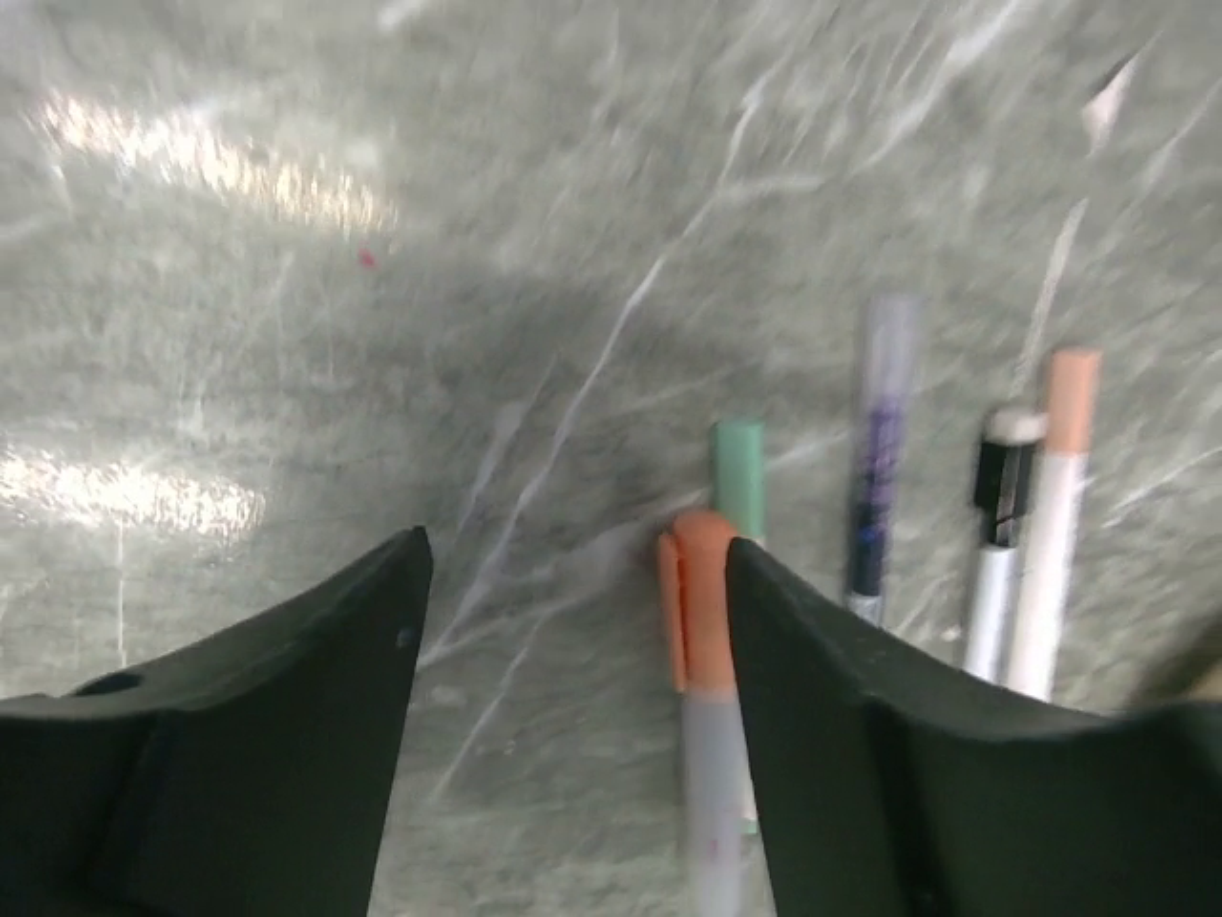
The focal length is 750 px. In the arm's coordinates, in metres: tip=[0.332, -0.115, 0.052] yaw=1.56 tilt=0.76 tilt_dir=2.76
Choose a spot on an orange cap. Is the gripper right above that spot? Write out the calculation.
Orange cap: pixel (694, 549)
Where the gripper would land: (532, 505)
Gap right in the picture ≈ 0.038 m
Gap up in the picture ≈ -0.011 m
Picture right, in the arm's axes = (cos(yaw), sin(yaw)) = (cos(1.56), sin(1.56)) = (0.011, 1.000)
Picture up, in the arm's axes = (-sin(yaw), cos(yaw)) = (-1.000, 0.011)
Move = gap right × picture right + gap up × picture up = 0.038 × (0.011, 1.000) + (-0.011) × (-1.000, 0.011) = (0.011, 0.038) m
Target = tip + move = (0.332, -0.115) + (0.011, 0.038) = (0.343, -0.077) m
Length of the move = √(0.011² + 0.038²) = 0.040 m
Lined up (within 0.02 m)? 0.040 ≥ 0.02, so no
